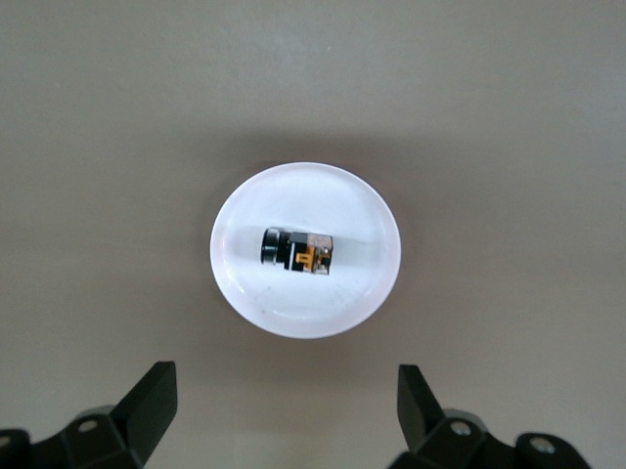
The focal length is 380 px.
<question>What two moves in the plane at right angles to the fingers would put the TCP in line with the plate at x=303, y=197, in centimeters? Leave out the unit. Count left and down as positive.</question>
<answer>-0.1, -7.3</answer>
<question>Find the distance between the plate and the camera. I need it in centimeters. Leave out the unit.</question>
<answer>36.6</answer>
